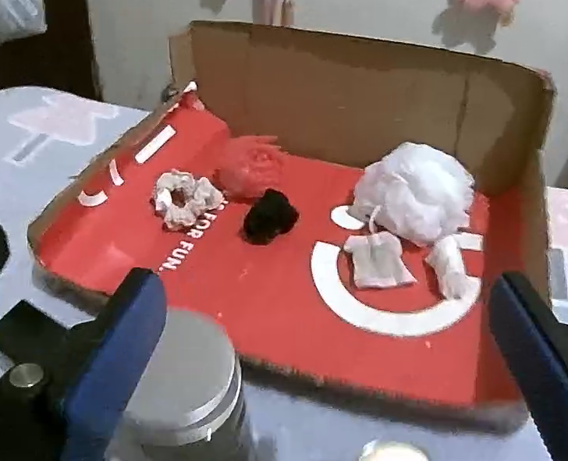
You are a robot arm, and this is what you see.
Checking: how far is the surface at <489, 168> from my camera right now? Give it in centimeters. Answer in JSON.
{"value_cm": 42.4}
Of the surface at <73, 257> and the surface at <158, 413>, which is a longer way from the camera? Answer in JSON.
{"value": "surface at <73, 257>"}
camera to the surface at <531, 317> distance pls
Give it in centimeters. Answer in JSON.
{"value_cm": 9.1}
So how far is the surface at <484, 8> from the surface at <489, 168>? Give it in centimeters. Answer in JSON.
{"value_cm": 88.6}
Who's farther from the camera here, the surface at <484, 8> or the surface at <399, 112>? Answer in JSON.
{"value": "surface at <484, 8>"}
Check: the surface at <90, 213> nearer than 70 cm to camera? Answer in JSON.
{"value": true}
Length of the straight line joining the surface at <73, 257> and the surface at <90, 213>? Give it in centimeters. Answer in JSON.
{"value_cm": 4.4}
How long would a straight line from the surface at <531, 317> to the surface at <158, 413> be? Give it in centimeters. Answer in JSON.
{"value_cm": 13.0}
